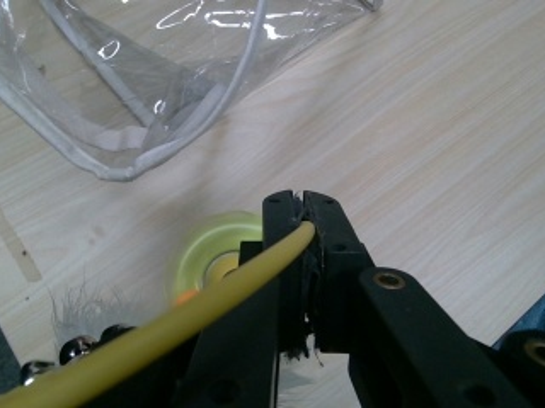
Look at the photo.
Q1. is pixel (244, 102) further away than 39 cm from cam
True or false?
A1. False

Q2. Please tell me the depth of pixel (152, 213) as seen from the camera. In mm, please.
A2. ~276 mm

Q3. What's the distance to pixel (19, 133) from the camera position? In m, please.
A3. ~0.284 m

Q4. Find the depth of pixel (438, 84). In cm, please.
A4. ~33.8 cm

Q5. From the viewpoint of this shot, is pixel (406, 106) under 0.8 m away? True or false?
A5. True

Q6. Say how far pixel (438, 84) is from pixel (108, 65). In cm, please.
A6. ~29.1 cm

